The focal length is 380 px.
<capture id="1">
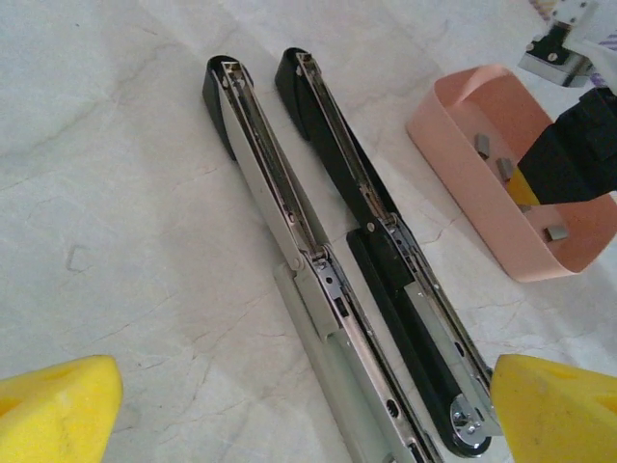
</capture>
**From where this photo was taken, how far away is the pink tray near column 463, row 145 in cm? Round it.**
28cm.

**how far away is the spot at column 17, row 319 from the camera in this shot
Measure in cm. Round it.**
17cm.

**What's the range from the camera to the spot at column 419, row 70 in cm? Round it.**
37cm.

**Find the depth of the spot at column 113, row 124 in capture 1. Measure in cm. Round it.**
22cm.

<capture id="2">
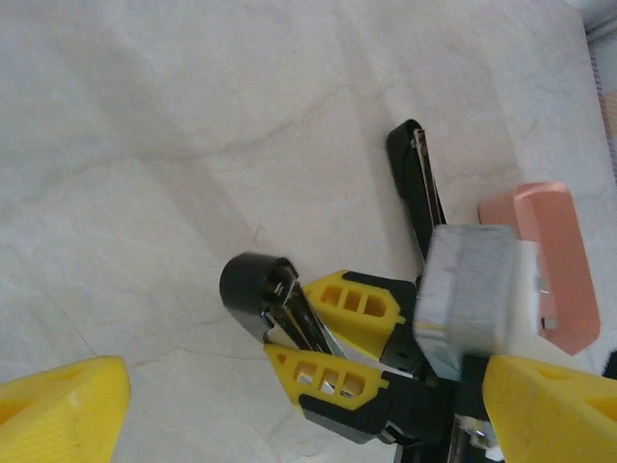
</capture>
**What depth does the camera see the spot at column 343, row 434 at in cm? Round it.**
16cm.

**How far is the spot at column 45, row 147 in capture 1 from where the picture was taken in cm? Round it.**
20cm.

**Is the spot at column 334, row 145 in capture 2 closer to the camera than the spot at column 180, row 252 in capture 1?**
No.

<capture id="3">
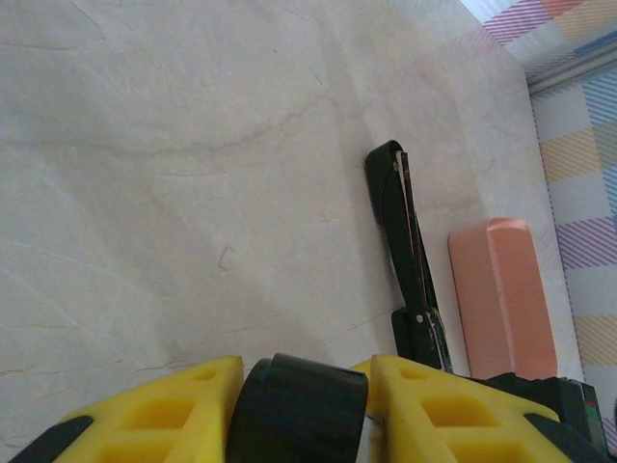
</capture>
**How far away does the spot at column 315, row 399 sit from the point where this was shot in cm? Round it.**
8cm.

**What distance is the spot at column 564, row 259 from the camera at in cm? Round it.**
73cm.

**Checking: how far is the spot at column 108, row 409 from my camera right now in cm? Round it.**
7cm.

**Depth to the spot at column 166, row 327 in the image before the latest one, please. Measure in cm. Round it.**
22cm.

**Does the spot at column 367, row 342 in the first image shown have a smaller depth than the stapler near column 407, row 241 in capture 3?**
Yes.

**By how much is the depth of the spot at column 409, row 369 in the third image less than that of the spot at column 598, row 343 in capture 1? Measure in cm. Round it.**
23cm.

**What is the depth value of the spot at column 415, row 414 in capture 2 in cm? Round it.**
15cm.

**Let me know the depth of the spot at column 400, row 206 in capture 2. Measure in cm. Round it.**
35cm.

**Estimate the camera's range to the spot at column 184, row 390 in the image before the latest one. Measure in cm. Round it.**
22cm.

